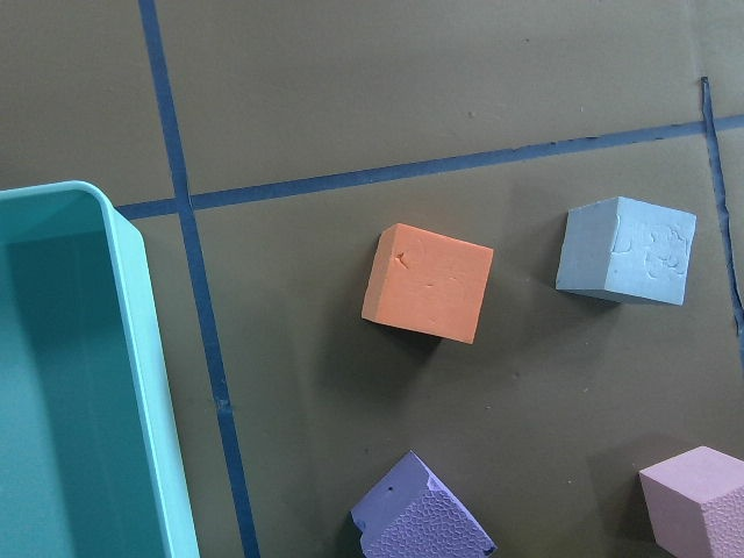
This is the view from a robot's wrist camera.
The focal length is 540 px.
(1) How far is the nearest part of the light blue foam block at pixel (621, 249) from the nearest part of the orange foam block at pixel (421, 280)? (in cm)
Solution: 7.5
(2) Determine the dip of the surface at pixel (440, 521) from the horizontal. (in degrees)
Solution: 2
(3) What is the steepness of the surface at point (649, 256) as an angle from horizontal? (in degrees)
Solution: 1
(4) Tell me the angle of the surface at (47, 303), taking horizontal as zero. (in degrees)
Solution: 0
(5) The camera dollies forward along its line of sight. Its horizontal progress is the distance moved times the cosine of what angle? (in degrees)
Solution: 79
